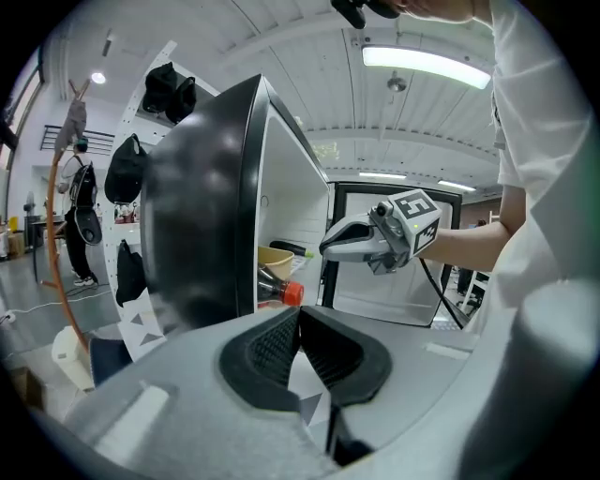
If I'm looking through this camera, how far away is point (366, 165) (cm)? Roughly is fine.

350 cm.

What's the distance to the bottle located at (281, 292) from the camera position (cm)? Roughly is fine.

16 cm.

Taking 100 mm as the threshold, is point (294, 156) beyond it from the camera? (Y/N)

Y.

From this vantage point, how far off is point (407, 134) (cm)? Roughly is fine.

189 cm.

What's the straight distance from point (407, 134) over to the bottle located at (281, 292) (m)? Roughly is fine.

3.30 m.

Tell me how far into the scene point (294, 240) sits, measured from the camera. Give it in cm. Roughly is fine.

51 cm.

